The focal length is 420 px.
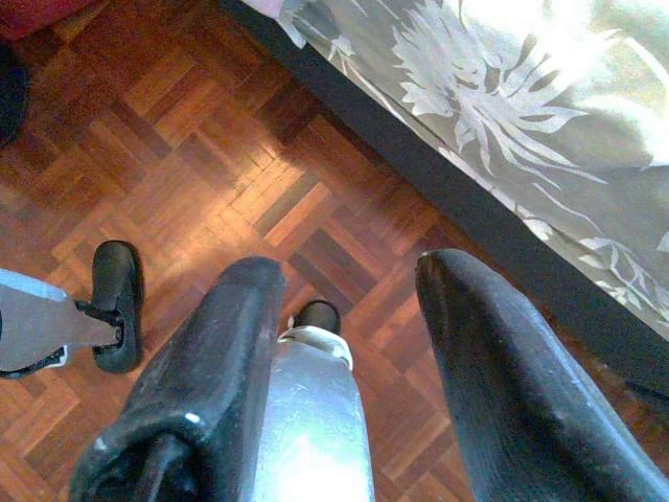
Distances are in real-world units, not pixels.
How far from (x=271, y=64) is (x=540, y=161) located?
48.4 centimetres

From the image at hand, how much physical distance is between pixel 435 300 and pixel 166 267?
24.91 inches

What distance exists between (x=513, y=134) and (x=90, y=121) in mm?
640

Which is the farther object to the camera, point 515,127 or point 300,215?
point 300,215

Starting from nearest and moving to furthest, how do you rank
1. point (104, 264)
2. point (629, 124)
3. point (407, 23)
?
point (629, 124)
point (407, 23)
point (104, 264)

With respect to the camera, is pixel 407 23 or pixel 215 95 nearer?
pixel 407 23

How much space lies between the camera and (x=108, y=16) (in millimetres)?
670

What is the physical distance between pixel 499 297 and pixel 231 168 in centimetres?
62.9

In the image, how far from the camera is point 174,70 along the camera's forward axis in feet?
2.171

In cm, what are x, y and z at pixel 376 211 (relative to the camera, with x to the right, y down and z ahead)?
(7.3, -5.5, 65.3)

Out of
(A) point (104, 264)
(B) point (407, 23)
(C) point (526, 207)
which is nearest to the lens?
(B) point (407, 23)

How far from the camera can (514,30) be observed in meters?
0.248

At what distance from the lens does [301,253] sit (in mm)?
657

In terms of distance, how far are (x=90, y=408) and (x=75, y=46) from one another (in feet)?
1.896

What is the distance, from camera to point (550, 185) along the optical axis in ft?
1.137

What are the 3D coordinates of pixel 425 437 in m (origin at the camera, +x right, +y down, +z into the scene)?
(0.149, 0.297, 0.644)

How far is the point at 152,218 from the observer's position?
25.85 inches

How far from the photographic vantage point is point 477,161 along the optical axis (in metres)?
0.407

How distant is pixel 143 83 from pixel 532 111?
60.4 centimetres

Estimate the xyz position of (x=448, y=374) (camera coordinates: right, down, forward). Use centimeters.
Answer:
(2.3, 2.5, 8.2)

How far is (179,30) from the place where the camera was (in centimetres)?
66.5

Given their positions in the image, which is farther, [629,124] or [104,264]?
[104,264]

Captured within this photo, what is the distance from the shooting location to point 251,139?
65.9 cm
